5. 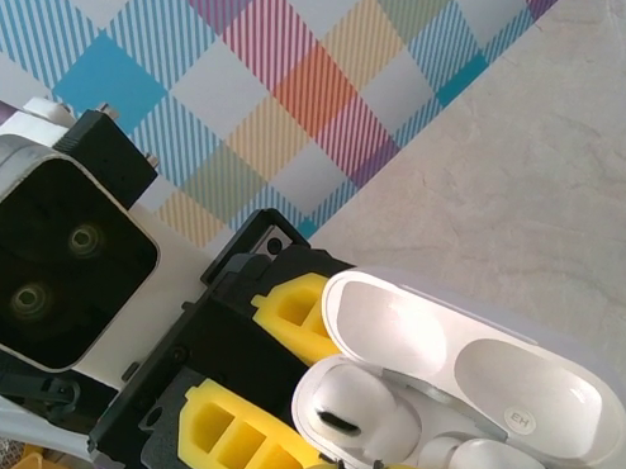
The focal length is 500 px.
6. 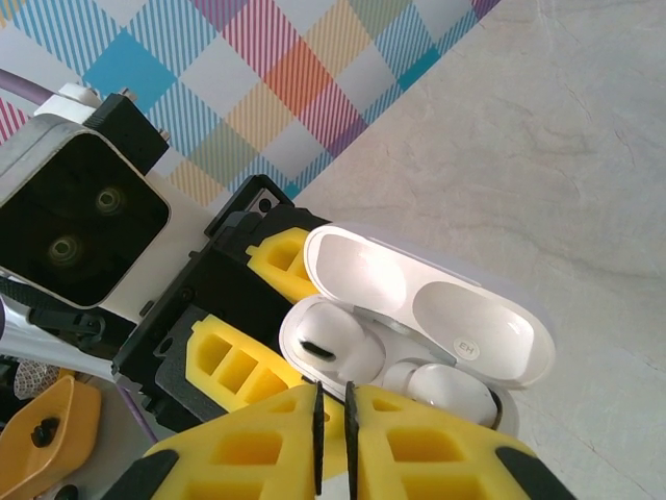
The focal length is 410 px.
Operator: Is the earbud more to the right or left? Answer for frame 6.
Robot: Right
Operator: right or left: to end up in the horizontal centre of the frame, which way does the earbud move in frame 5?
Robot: Left
